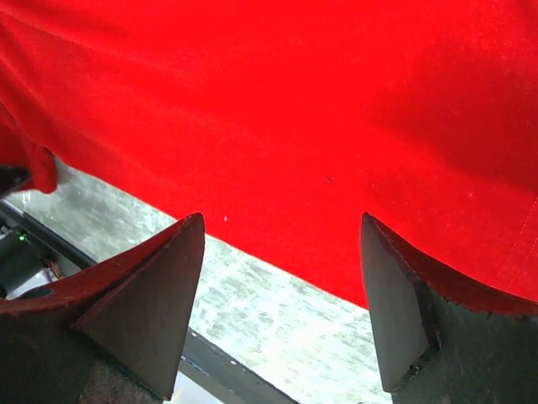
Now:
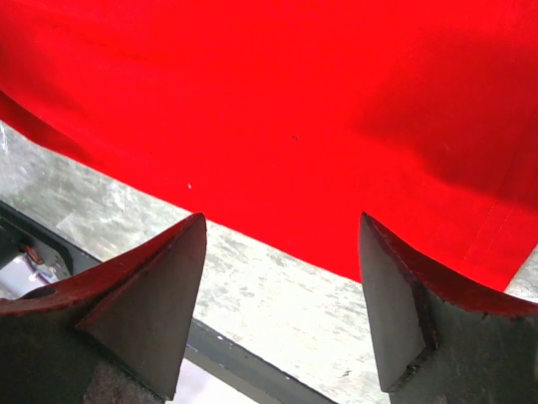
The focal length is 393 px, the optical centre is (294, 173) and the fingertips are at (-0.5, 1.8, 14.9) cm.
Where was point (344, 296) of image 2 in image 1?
[361, 326]
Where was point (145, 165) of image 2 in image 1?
[182, 192]
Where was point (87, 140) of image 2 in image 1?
[127, 166]
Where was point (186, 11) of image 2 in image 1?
[240, 62]
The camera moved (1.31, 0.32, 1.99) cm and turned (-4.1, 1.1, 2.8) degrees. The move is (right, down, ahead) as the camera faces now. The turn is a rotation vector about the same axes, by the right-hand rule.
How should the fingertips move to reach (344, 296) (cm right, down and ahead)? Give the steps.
Same point in image 1: (361, 326)
Lens distortion: small, but the point shifts too little to triangulate reliably
Depth by eye: about 25.5 cm
Right of the camera = (x - centre x) * depth / focal length = (344 - 294) * 25.5 / 393 = 3.2 cm
Down from the camera = (y - centre y) * depth / focal length = (296 - 173) * 25.5 / 393 = 8.0 cm
From the fingertips = (right, down, depth) - fingertips = (3.2, 8.0, 25.5) - (-0.5, 1.8, 14.9) = (3.7, 6.2, 10.6) cm
Between the fingers? no
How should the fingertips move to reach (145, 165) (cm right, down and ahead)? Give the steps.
Same point in image 1: (182, 192)
Lens distortion: small
With the camera's turn undone = (182, 192) rotated by (4.1, -1.1, -2.8) degrees = (174, 170)
Disparity in x = 174 - 145 = 29 px
Pixels from centre = 174 - 294 = -120 px
Depth = (focal length * move right - pixels from centre * move ahead) / disparity = (393 * 1.31 - (-120) * 1.99) / 29 = (514.83 - (-238.8)) / 29 = 753.63 / 29 = 26.0 cm
Right of the camera = (x - centre x) * depth / focal length = (145 - 294) * 26.0 / 393 = -9.9 cm
Down from the camera = (y - centre y) * depth / focal length = (165 - 173) * 26.0 / 393 = -0.5 cm
From the fingertips = (right, down, depth) - fingertips = (-9.9, -0.5, 26.0) - (-0.5, 1.8, 14.9) = (-9.4, -2.3, 11.1) cm
Between the fingers? no
